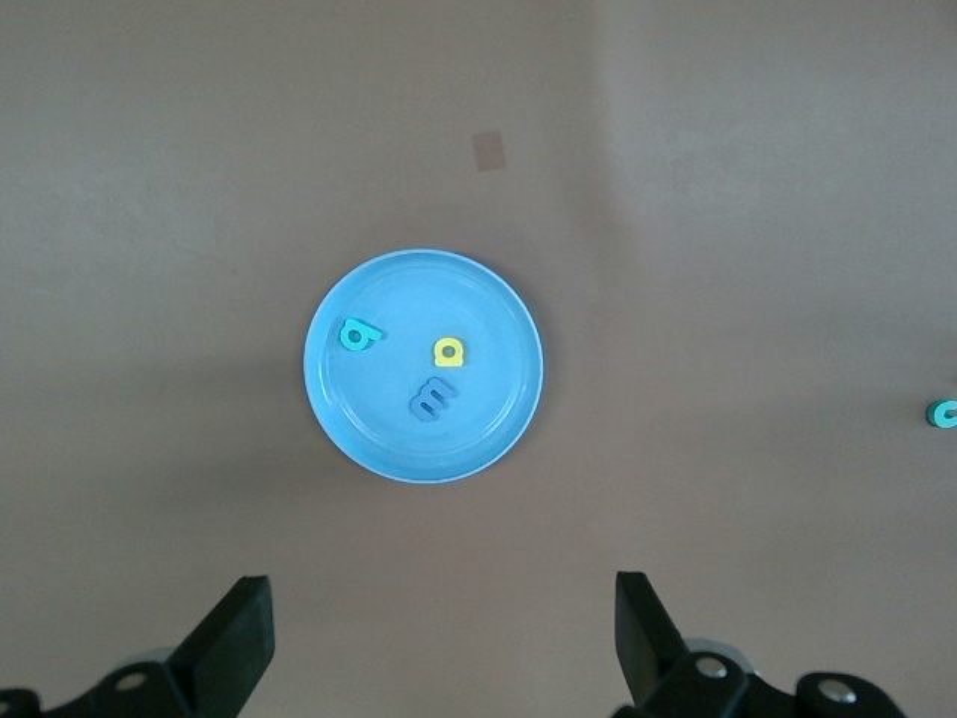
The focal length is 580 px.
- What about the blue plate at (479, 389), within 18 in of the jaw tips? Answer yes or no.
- Yes.
